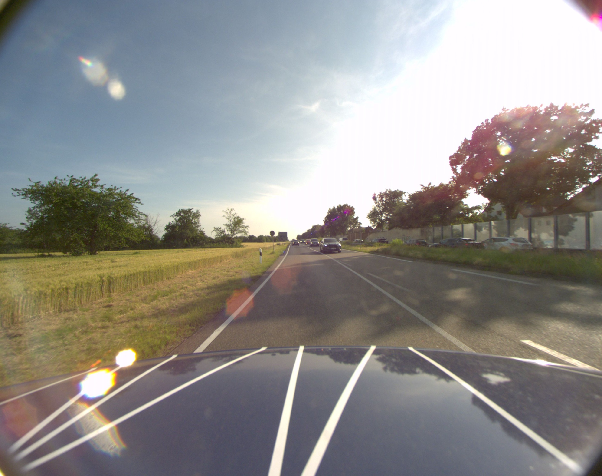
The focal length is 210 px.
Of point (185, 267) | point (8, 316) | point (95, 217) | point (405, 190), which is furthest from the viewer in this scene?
point (405, 190)

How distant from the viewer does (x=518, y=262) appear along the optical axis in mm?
8056

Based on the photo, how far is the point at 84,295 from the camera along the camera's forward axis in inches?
246

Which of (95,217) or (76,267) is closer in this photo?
(76,267)

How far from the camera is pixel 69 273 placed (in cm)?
1073

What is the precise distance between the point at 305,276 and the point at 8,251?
49.1 m

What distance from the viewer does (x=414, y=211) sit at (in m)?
42.9

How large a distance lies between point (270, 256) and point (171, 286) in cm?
1161

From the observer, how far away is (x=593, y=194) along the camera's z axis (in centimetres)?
3085

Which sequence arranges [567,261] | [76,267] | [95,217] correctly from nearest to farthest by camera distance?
[567,261] < [76,267] < [95,217]

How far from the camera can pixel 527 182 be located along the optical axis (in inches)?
834

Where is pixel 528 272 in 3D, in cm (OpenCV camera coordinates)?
(792, 114, 739)

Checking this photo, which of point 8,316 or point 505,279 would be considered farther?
point 505,279

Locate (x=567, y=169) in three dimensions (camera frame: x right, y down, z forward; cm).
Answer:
(2740, -726, 2181)

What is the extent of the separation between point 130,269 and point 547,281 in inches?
649

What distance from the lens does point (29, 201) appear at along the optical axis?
1927 cm

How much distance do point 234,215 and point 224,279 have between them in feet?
121

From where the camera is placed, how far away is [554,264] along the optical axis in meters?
6.99

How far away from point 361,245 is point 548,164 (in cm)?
2292

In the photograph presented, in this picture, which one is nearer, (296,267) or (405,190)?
(296,267)

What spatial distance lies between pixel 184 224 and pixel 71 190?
20050 mm

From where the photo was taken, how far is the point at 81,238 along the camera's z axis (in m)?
21.2

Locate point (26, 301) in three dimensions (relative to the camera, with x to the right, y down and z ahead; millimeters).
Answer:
(-6248, 1370, 4786)
